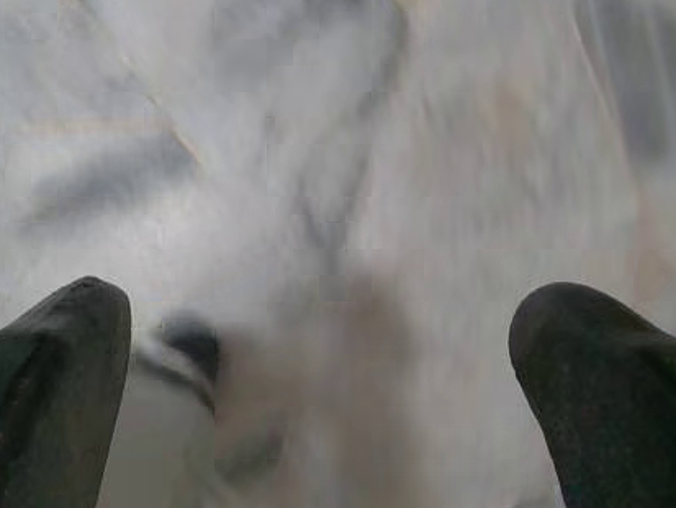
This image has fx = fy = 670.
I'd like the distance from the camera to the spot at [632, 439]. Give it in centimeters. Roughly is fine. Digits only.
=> 8
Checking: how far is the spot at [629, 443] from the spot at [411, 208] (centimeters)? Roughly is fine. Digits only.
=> 57
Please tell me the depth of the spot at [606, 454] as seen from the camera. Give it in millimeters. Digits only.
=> 80
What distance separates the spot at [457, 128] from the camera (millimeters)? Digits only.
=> 652
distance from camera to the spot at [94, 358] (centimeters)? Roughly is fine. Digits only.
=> 8
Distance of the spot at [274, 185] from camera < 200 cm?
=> yes
